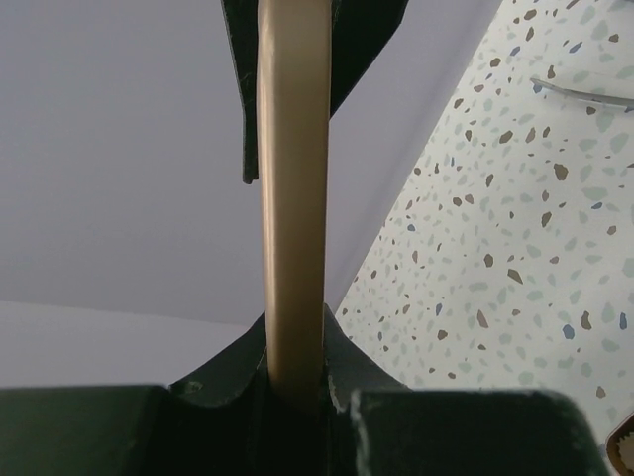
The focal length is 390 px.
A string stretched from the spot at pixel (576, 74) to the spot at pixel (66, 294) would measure 82.1 cm.
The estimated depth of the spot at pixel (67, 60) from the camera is 48.0 cm.
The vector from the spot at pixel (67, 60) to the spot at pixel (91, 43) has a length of 3.8 cm.
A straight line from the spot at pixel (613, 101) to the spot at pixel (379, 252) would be 41.9 cm long.
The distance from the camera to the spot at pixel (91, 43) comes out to 47.7 cm.
